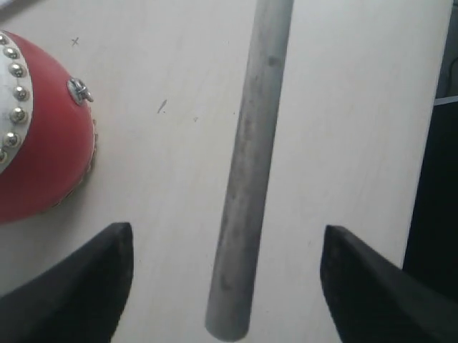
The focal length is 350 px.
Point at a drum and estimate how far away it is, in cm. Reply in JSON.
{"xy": [46, 126], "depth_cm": 22.2}
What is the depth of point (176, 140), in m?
0.30
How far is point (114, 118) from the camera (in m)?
0.31
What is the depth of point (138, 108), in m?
0.31
